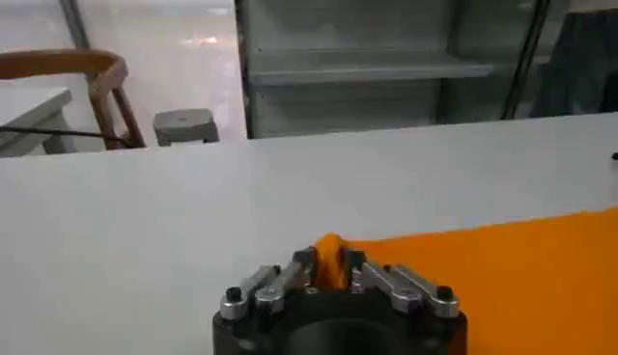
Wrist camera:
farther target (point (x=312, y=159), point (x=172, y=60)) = point (x=172, y=60)
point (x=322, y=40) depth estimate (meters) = 1.4
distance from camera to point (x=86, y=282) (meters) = 0.2
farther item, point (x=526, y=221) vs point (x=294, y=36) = point (x=294, y=36)
